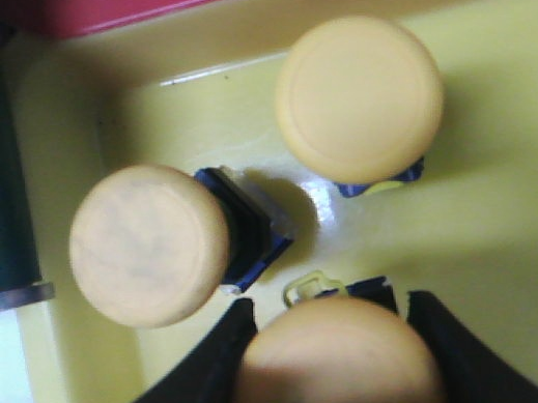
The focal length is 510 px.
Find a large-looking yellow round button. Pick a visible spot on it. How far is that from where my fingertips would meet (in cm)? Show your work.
Where the fingertips would meet: at (341, 336), depth ~ 11.7 cm
Large-looking yellow round button: at (360, 99), depth ~ 11.4 cm
Forward = object depth - fingertip depth = 11.4 - 11.7 = -0.3 cm
Right of the fingertips ~ 0.4 cm
Down from the fingertips ~ -5.3 cm
Straight-line distance = sqrt(forward**2 + right**2 + down**2) = sqrt((-0.3)**2 + 0.4**2 + (-5.3)**2) = 5.3 cm
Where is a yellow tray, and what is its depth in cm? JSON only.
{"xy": [531, 226], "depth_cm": 18.3}
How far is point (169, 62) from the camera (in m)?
0.192
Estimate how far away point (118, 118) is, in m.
0.202
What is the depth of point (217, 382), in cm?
8.0
